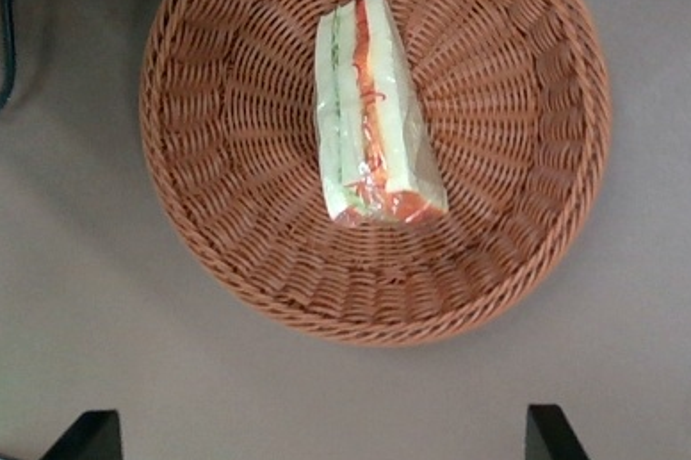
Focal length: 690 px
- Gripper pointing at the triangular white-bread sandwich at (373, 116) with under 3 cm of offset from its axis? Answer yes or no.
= no
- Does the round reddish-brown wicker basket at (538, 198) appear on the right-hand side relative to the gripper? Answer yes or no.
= yes
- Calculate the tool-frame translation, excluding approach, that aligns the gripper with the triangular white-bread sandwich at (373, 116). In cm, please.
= left by 1.1, up by 5.5
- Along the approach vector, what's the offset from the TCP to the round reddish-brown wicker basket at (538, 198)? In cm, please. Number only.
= 29.1
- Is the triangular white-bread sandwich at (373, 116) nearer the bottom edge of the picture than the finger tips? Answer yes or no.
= no
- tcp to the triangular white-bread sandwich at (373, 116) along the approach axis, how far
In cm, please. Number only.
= 22.5
